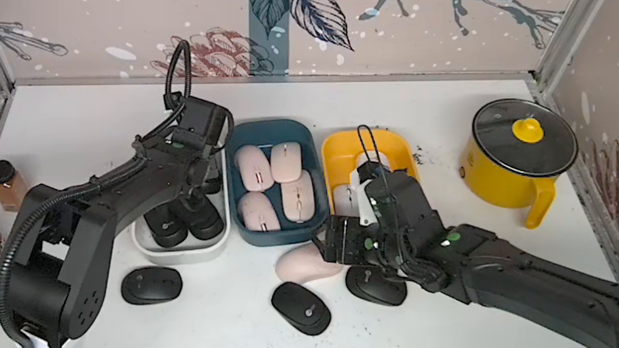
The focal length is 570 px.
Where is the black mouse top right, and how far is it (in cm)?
(368, 280), 90.4 cm
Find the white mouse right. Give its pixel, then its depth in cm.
(344, 196), 101.4 cm
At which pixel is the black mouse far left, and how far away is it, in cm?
(140, 285), 90.4 cm
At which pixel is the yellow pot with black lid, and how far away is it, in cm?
(517, 154), 95.5 cm
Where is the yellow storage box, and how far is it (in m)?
(397, 150), 1.042 m
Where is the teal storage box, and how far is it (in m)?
(277, 172), 1.042 m
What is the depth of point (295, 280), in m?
0.927
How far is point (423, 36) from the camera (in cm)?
120.5
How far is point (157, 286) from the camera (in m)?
0.914
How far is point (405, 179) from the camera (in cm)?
69.7
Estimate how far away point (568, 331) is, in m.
0.523
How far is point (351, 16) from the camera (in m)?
1.170
